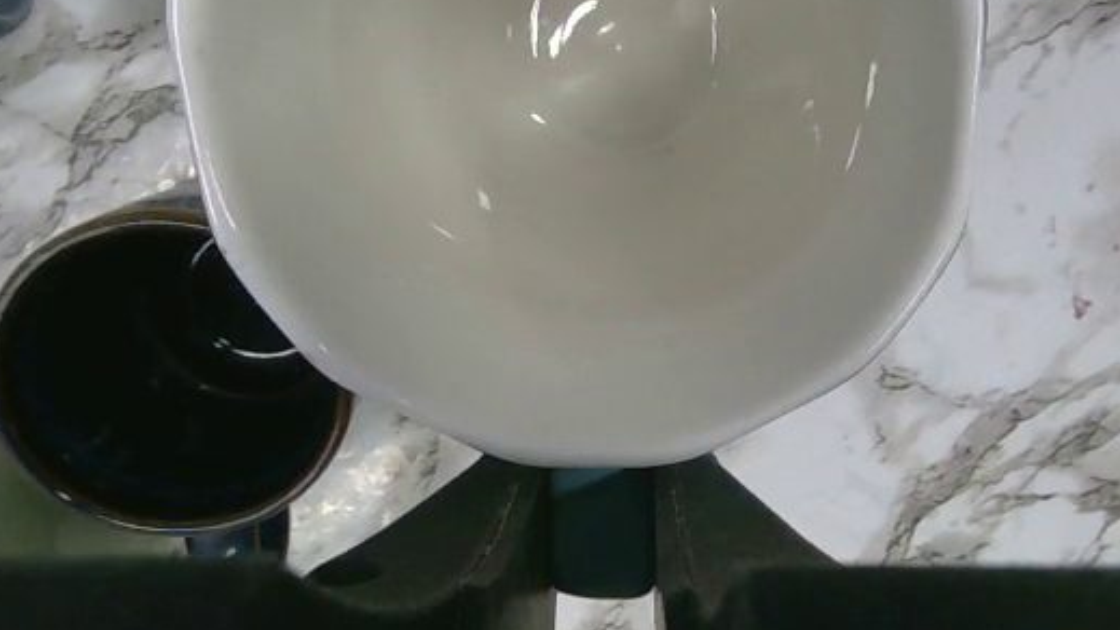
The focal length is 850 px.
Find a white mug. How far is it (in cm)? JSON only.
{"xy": [581, 74], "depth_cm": 12.3}
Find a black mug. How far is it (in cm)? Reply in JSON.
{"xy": [145, 391], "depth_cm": 18.9}
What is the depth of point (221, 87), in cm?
8.9
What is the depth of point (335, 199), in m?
0.100
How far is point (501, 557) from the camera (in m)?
0.078
